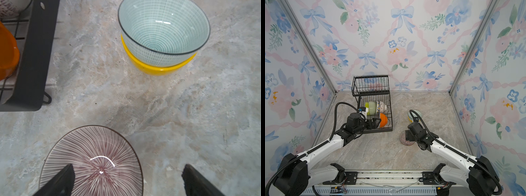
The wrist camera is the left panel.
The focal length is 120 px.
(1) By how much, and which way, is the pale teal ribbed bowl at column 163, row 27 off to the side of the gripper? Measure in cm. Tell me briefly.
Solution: 5.2 cm to the right, roughly.
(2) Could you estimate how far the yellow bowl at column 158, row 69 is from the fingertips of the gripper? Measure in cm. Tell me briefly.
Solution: 11.5 cm in a straight line.
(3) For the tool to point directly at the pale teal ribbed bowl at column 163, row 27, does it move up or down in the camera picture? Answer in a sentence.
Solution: Go up to aim at the pale teal ribbed bowl at column 163, row 27.
